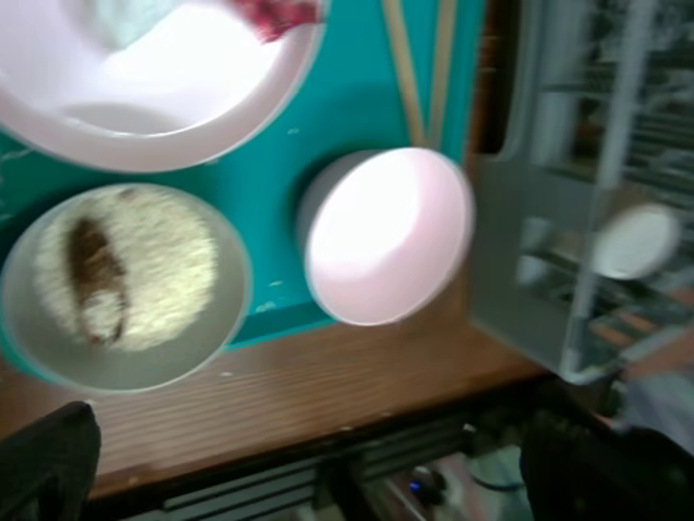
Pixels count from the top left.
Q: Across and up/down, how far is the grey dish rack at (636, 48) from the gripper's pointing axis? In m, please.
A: Move 0.169 m to the right and 0.066 m up.
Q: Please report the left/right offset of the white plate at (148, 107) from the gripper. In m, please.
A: Best guess: 0.086 m to the left.
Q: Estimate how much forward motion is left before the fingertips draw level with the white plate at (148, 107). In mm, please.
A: About 186 mm along the axis.
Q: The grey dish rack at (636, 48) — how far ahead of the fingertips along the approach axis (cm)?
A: 19.5 cm more.
